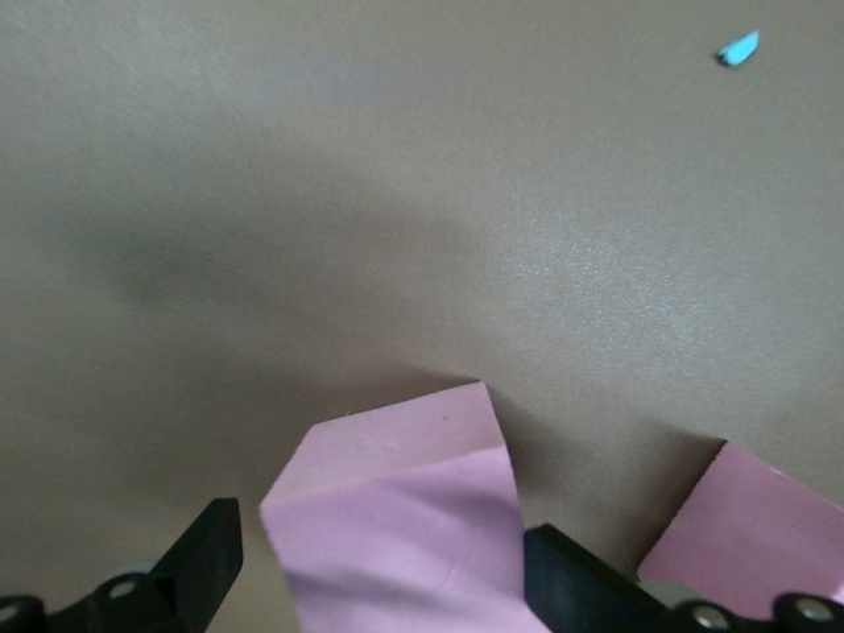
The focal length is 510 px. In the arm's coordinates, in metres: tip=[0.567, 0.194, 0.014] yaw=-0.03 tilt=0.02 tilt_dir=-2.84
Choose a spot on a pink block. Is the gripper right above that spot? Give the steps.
Pink block: pixel (397, 529)
Spot straight below the gripper: (391, 504)
Error right in the image ≈ 0.005 m
Error up in the image ≈ 0.015 m (measured parallel to the ground, though from here the point appears below the landing spot)
Image right, in the arm's axes = (cos(yaw), sin(yaw)) = (cos(-0.03), sin(-0.03)) = (1.000, -0.030)
Image up, in the arm's axes = (-sin(yaw), cos(yaw)) = (0.030, 1.000)
Move = error right * image right + error up * image up = 0.005 * (1.000, -0.030) + 0.015 * (0.030, 1.000) = (0.005, 0.015) m
Target = tip + move = (0.567, 0.194) + (0.005, 0.015) = (0.572, 0.209) m
Distance to move = sqrt(0.005^2 + 0.015^2) = 0.016 m
Lined up (within 0.02 m)? 0.016 < 0.02, so yes
